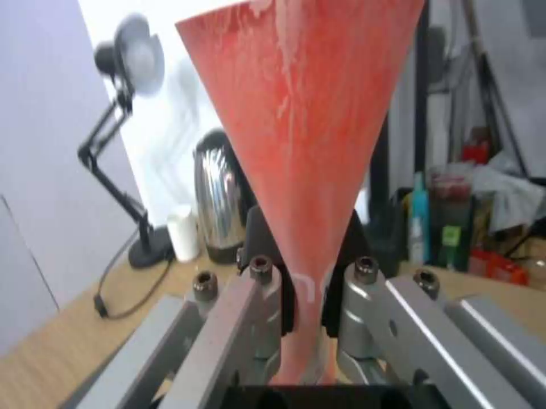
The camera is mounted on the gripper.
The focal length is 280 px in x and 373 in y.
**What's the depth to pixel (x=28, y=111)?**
839mm

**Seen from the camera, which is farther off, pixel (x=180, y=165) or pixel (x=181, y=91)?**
Pixel (x=180, y=165)

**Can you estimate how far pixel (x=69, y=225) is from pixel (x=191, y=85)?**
612mm

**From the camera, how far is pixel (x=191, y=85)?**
708mm

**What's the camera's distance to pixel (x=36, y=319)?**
924mm

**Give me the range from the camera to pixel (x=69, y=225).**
937mm

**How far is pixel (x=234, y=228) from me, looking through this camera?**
588mm

